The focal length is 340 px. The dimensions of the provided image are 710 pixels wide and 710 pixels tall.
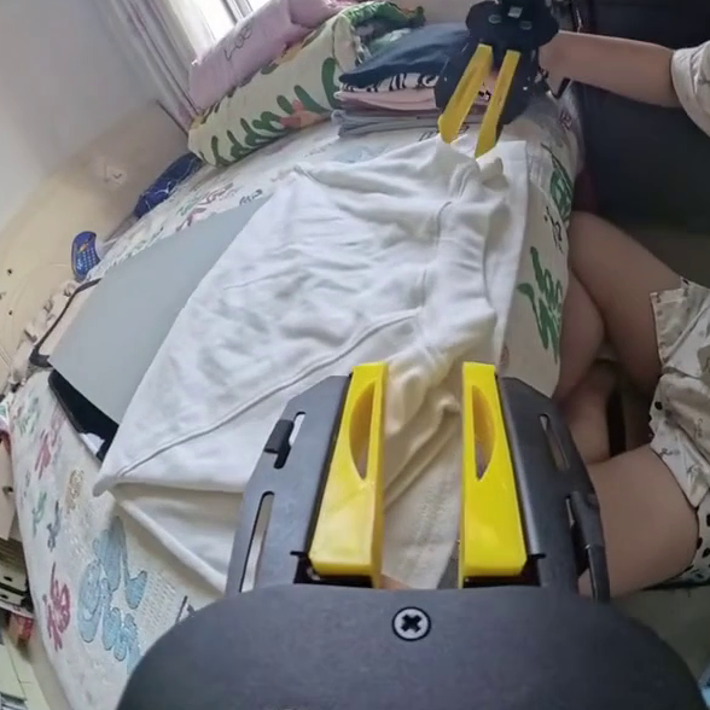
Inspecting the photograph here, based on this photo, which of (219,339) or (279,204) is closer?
(219,339)

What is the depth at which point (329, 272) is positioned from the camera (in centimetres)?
32.4

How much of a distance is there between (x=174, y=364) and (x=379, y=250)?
271 mm

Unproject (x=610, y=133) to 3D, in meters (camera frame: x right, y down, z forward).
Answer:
(0.664, -0.623, 0.625)

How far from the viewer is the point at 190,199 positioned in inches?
47.90

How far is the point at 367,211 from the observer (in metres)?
0.37

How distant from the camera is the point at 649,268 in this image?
1.424ft

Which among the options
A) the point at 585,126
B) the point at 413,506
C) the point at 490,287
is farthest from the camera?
the point at 585,126

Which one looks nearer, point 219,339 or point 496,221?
point 496,221

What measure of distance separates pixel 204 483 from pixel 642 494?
1.386 ft

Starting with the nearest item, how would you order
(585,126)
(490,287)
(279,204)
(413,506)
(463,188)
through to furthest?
(413,506), (490,287), (463,188), (279,204), (585,126)

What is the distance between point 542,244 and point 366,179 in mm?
240

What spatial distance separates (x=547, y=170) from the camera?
0.41 metres

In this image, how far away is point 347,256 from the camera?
0.33 metres

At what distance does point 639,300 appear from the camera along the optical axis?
1.448ft

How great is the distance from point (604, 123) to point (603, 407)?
2.580 feet

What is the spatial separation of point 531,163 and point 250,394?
0.48 meters

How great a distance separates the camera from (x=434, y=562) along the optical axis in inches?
5.97

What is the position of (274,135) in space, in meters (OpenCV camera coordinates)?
(-0.356, -0.863, 1.191)

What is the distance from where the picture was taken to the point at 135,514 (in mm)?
285

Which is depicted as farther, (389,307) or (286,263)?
(286,263)

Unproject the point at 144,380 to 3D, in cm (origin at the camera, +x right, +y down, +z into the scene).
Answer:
(-28.1, 3.3, 41.0)

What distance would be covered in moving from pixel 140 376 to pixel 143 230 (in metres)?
1.40
